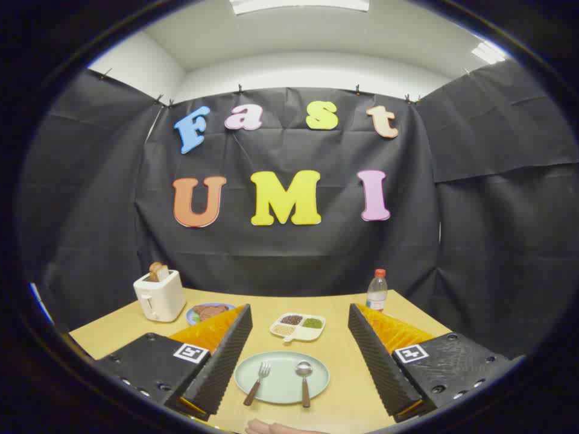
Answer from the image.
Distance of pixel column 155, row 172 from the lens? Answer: 90.7 centimetres
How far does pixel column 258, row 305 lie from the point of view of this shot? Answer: 70.8 centimetres
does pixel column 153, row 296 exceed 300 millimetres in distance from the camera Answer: Yes
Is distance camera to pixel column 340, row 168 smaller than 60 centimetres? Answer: No
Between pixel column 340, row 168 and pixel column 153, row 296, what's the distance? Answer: 106.0 centimetres
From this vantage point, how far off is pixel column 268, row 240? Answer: 95.9 centimetres
